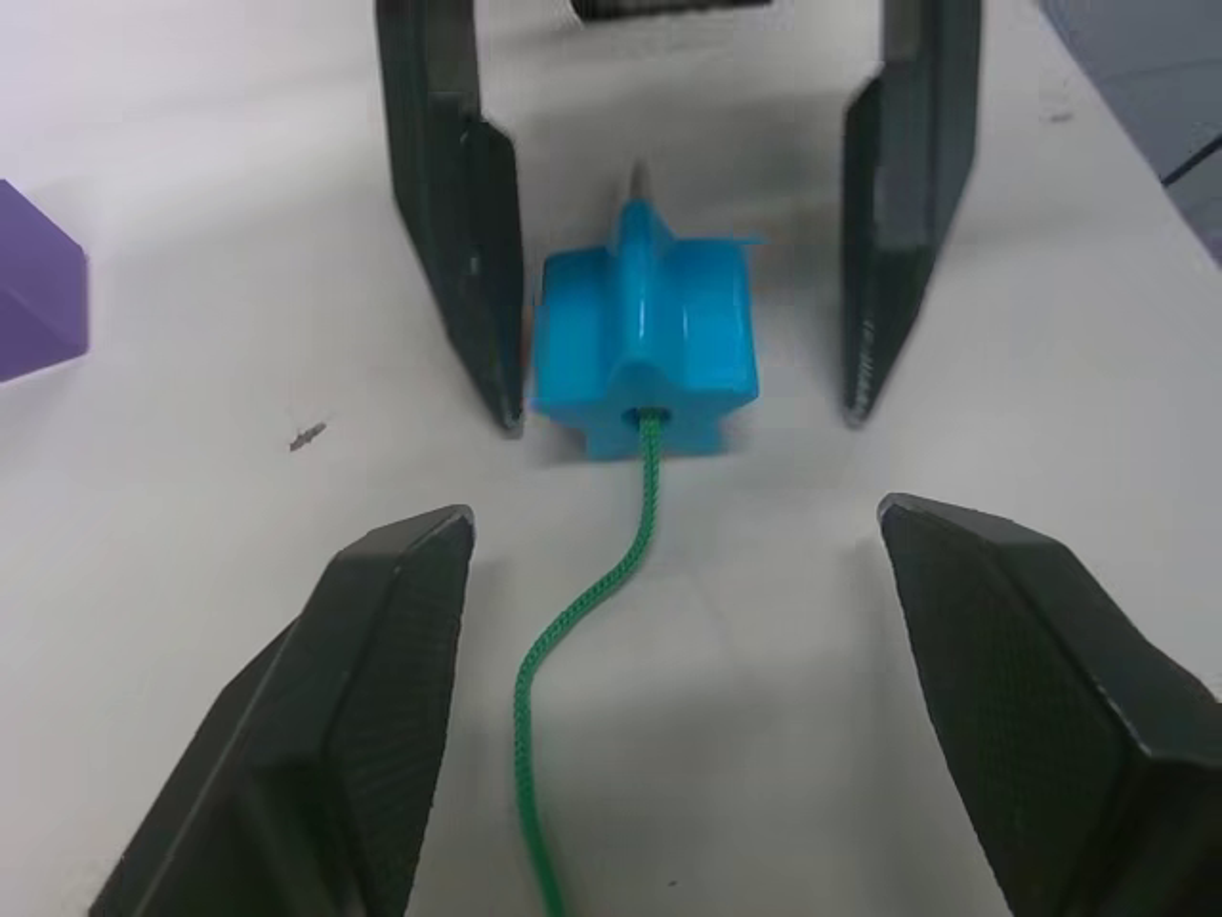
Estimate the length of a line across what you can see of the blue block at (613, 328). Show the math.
Real size ≈ 3.3 cm
Edge pixels: (533, 328), (753, 328)
Size in the image = 753 - 533 = 220 px
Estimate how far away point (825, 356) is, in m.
0.129
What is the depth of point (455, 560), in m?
0.090
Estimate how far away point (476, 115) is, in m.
0.116
